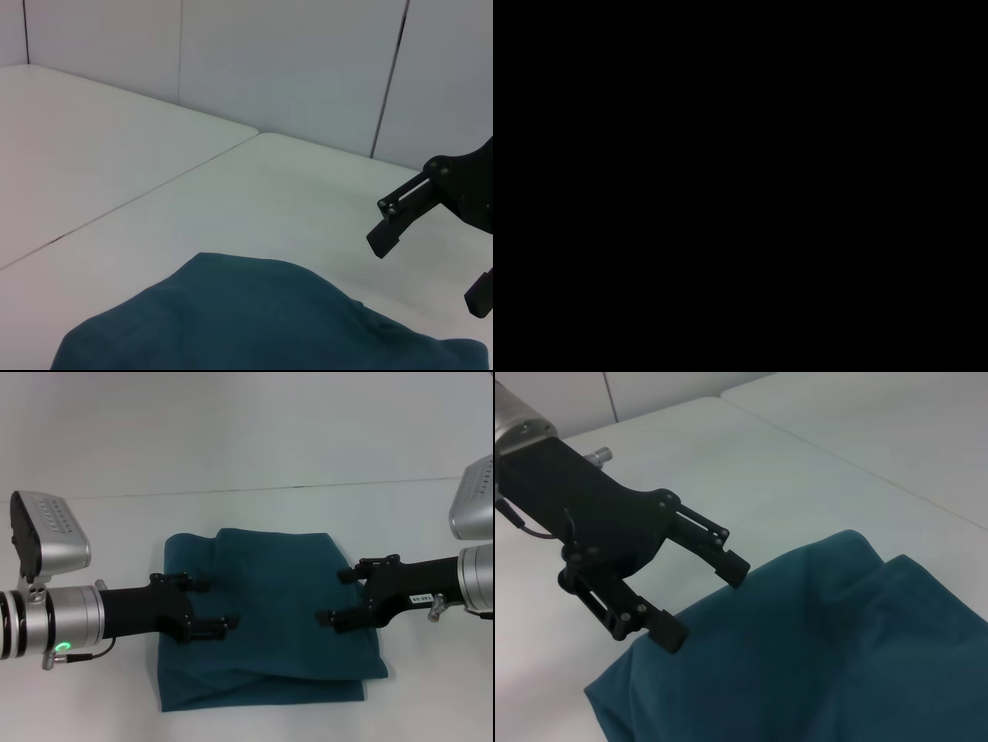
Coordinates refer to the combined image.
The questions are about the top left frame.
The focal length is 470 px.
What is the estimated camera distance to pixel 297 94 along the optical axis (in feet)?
2.649

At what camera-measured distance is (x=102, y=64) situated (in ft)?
3.236

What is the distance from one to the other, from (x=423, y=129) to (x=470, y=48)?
5.08 inches

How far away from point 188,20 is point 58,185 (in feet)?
1.460

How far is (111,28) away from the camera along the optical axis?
3.095ft

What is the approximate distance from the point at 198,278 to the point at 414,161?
18.58 inches

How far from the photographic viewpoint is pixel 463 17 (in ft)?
2.158

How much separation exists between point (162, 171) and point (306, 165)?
0.728 ft

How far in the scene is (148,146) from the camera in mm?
707

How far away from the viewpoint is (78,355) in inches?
12.85

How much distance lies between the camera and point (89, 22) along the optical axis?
0.963 meters

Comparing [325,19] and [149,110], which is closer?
[325,19]

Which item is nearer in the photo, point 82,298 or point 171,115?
point 82,298

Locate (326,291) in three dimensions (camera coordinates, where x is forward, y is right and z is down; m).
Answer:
(0.420, 0.075, 0.093)

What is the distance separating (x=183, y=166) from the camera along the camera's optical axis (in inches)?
25.63

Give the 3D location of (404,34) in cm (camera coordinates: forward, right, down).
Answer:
(69.9, 24.1, -22.6)

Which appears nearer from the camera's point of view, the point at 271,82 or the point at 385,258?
the point at 385,258
